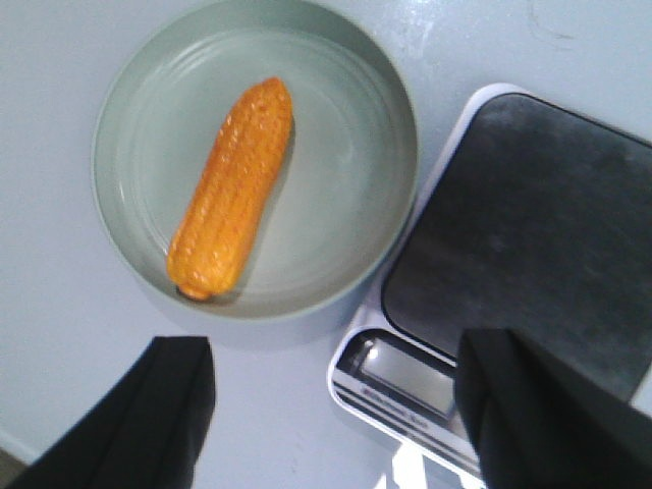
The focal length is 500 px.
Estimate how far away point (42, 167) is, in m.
0.342
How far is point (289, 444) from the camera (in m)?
0.310
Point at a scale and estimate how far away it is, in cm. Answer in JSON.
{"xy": [530, 224], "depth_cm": 25.9}
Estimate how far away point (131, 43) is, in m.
0.337
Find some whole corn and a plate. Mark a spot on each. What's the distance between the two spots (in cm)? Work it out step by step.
Whole corn: pixel (232, 188), depth ≈ 27.8 cm
Plate: pixel (346, 174), depth ≈ 30.3 cm
Gap in the image plane ≈ 6.5 cm
Depth gap = 30.3 - 27.8 = 2.5 cm
Total distance = √(gap in the image plane² + depth gap²) = √(6.5² + 2.5²) = 7.0 cm
